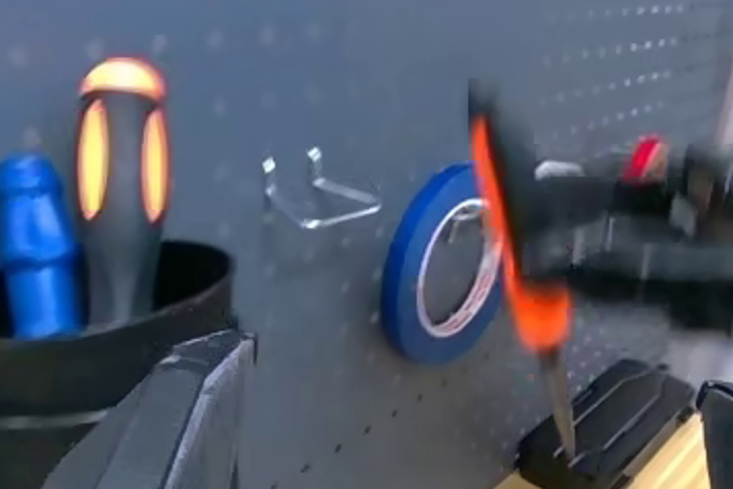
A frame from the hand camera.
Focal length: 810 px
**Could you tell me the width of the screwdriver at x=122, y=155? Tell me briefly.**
roughly 0.026 m

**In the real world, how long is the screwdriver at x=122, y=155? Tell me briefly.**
It's about 0.079 m long.

